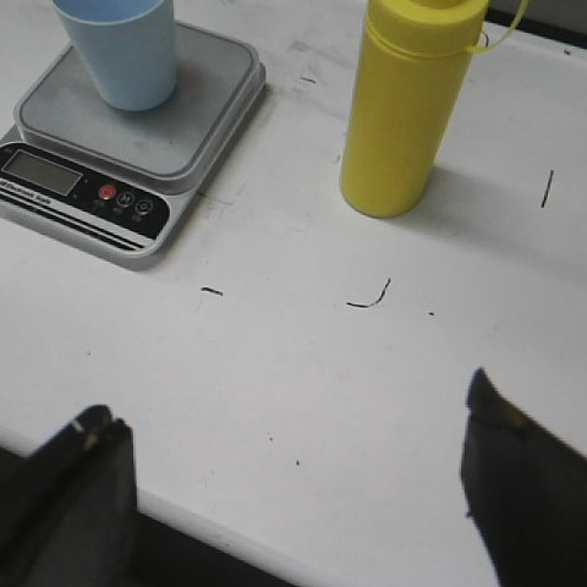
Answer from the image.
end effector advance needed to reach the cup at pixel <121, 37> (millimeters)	291
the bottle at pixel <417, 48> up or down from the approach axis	up
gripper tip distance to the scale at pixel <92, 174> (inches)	13.9
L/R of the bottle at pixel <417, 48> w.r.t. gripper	right
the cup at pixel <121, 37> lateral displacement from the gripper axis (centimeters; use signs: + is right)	-10.1
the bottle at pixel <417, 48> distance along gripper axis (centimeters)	23.1
